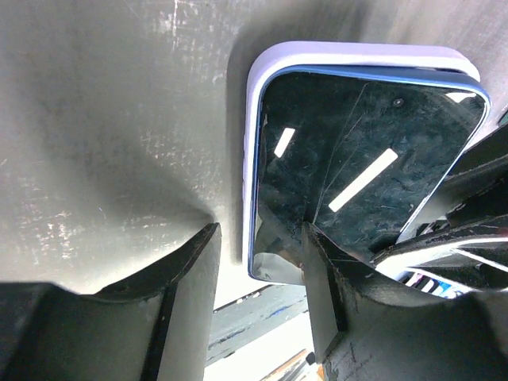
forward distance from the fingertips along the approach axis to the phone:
5 mm
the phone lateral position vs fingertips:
right 34 mm
